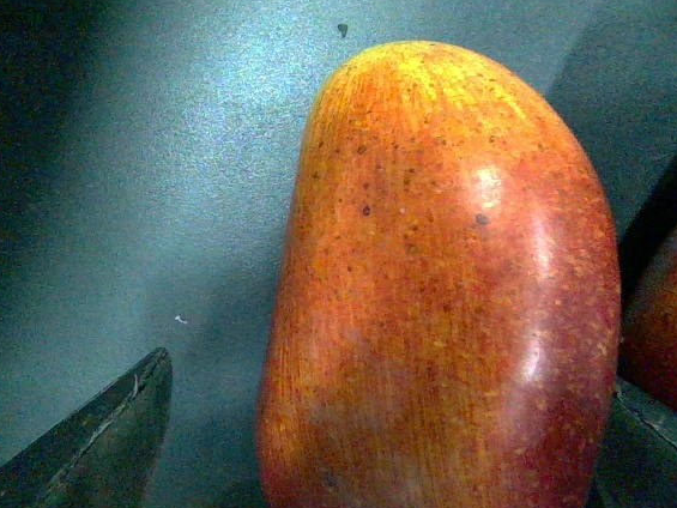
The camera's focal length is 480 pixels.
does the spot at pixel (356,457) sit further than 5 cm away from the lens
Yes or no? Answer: Yes.
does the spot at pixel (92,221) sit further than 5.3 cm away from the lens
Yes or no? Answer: Yes.
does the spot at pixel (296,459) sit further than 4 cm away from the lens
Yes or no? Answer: Yes.
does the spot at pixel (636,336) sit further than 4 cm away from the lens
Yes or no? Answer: Yes.
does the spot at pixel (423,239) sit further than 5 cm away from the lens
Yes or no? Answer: Yes.
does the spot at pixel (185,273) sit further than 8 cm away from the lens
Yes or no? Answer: Yes.
